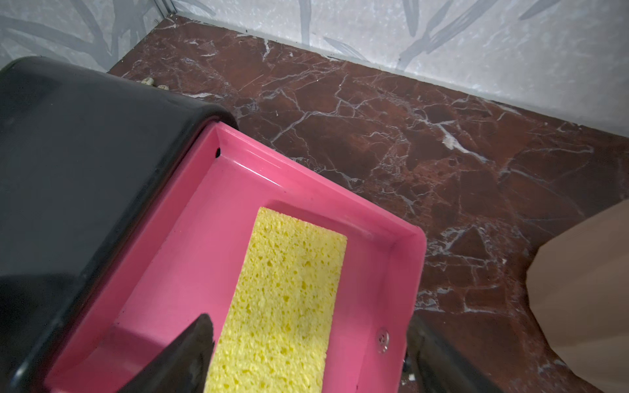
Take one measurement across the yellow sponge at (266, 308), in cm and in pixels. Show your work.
True size ≈ 7.3 cm
Edges: (232, 299), (331, 325)
Size in pixels = √((331 - 232)² + (325 - 299)²) = 102 px
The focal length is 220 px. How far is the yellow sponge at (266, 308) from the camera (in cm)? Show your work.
Depth = focal length × true size / size in pixels = 220 × 7.3 / 102 = 15.7 cm
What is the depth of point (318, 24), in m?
0.430
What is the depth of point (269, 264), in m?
0.165
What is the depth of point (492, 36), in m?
0.327
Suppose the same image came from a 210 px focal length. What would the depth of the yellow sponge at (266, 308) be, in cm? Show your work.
Depth = focal length × true size / size in pixels = 210 × 7.3 / 102 = 15.0 cm
